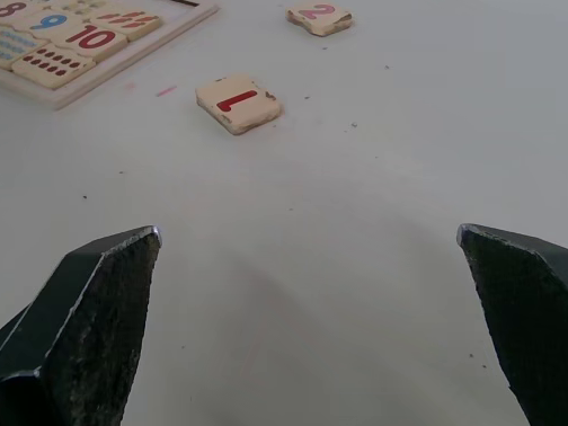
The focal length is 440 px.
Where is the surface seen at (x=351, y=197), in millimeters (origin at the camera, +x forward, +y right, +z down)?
(162, 24, -5)

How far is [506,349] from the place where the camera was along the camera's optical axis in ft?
0.277

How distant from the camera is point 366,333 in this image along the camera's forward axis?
12.3 cm

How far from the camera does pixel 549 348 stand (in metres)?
0.072

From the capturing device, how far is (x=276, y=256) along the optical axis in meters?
0.143

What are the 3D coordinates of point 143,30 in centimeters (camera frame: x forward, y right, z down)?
(24.9, -8.0, -10.4)

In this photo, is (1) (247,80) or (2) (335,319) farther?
(1) (247,80)

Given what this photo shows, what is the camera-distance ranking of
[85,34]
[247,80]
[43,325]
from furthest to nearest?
[85,34] → [247,80] → [43,325]

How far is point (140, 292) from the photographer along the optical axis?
88 mm

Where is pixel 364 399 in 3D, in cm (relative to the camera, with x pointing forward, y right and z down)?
(11.0, 2.0, 4.6)

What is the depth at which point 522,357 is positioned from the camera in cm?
7.9

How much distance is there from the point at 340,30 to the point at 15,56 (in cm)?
17.8

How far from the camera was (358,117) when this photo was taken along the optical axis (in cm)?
19.6

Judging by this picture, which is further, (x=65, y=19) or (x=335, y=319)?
(x=65, y=19)

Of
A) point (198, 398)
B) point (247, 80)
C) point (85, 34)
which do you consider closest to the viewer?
point (198, 398)

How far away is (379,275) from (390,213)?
0.092 feet

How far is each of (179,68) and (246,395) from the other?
17.2 cm

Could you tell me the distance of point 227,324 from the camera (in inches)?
4.90

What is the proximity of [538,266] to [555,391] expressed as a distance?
0.020 metres

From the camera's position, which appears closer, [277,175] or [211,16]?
[277,175]

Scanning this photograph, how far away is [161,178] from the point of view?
169 millimetres

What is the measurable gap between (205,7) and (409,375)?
245 millimetres

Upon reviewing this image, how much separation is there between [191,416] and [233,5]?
0.252 metres
